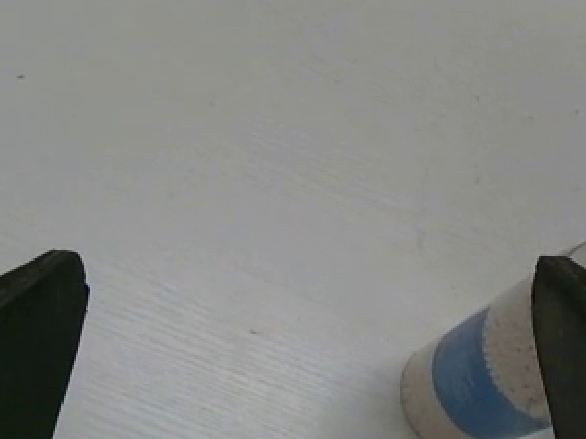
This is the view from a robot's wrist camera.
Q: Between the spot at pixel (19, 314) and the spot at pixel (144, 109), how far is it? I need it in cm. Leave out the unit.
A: 32.4
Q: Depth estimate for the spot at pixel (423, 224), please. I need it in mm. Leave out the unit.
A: 455
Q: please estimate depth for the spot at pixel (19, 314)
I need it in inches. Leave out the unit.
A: 4.9
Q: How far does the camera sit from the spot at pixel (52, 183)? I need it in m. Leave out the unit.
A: 0.408
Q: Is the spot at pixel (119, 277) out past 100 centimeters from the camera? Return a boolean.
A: False
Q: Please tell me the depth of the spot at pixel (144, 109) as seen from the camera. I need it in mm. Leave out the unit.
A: 438
